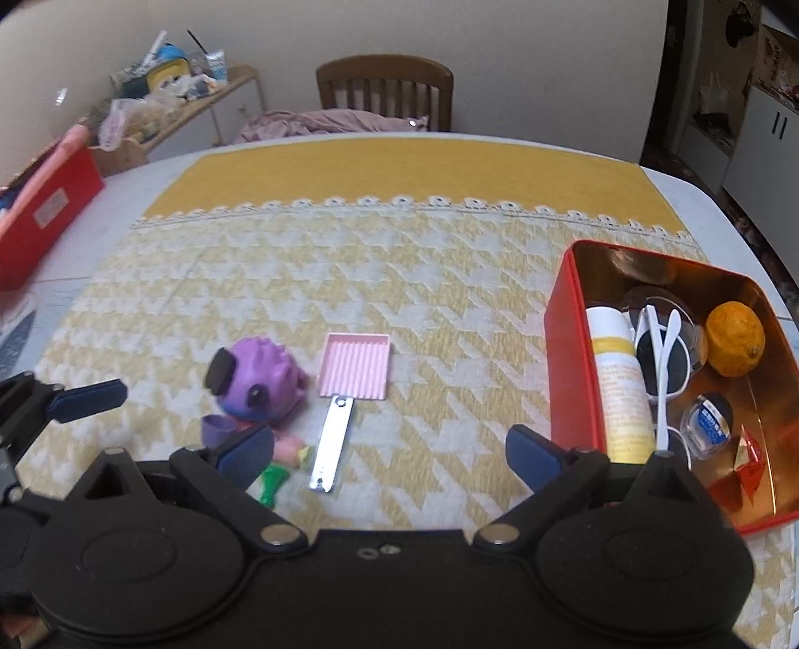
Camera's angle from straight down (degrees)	39
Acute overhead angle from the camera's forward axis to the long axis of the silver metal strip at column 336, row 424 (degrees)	15
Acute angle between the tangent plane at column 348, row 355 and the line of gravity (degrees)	89
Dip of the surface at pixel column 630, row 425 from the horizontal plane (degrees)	3
